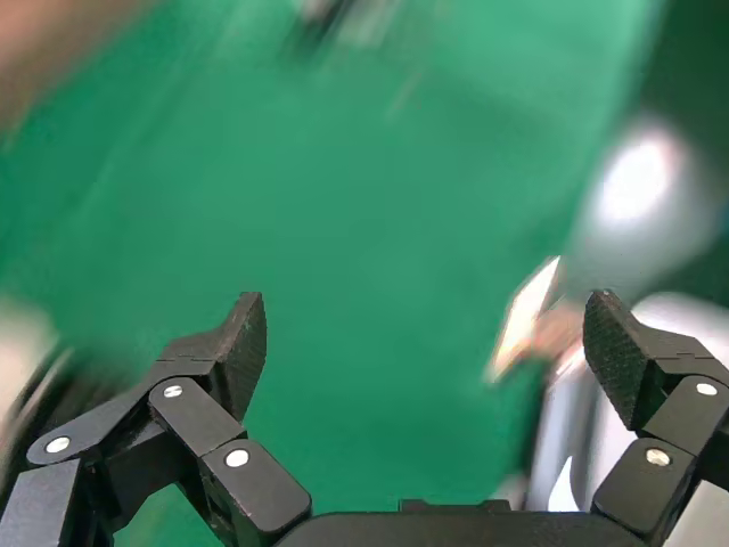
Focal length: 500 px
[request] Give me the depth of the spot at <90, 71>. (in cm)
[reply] 33.9
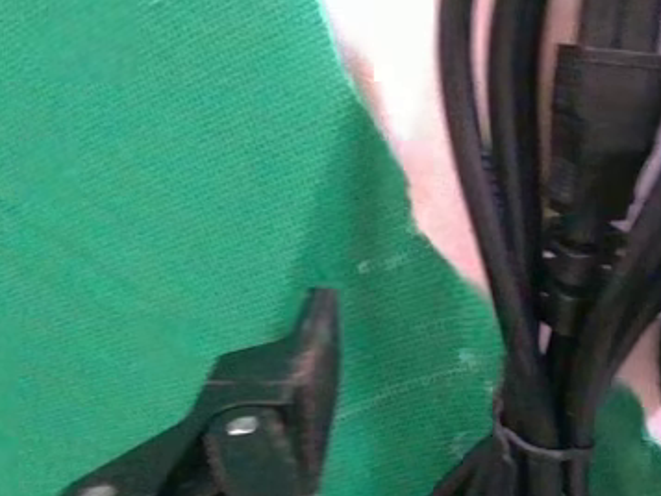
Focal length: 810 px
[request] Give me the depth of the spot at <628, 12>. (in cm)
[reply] 11.9
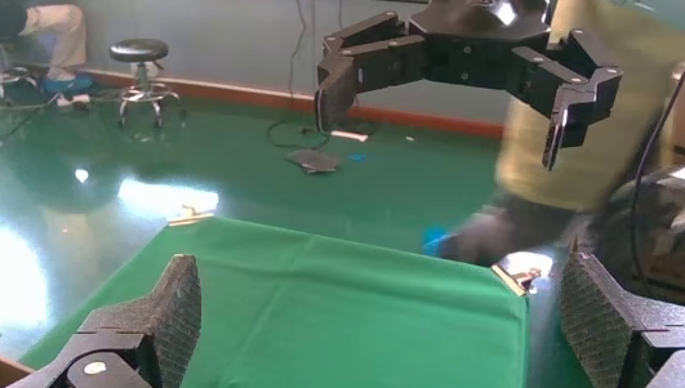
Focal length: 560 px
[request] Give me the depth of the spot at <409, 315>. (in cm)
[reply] 73.7
